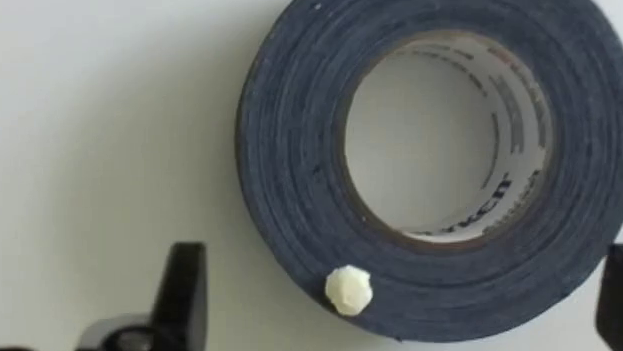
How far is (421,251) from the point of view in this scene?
0.278m

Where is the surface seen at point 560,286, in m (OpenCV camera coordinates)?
(0.094, 0.042, 0.286)

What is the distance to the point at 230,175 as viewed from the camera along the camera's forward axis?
314 mm

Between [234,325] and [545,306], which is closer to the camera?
[545,306]

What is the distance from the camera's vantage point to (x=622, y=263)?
154 millimetres

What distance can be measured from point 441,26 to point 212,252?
132 millimetres

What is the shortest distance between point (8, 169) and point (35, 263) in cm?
4.1

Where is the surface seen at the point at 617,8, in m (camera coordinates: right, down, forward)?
(0.135, -0.074, 0.337)

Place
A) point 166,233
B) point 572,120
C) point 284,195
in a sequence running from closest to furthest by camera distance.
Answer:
point 284,195
point 572,120
point 166,233

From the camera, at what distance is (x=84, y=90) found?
0.303 meters

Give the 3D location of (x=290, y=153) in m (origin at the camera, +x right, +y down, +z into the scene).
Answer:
(-0.008, -0.008, 0.269)

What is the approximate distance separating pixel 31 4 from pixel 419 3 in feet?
0.517

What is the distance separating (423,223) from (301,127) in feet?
0.291

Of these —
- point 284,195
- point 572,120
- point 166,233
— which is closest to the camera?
point 284,195

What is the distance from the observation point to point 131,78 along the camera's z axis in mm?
306

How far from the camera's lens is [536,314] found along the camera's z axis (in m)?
0.286

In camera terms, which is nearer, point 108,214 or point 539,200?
point 539,200

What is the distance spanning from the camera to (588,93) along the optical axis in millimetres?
290

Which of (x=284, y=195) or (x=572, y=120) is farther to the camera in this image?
(x=572, y=120)

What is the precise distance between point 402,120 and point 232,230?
8.9 centimetres

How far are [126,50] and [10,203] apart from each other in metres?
0.081

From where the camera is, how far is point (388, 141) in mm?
326

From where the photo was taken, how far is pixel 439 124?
1.080 feet
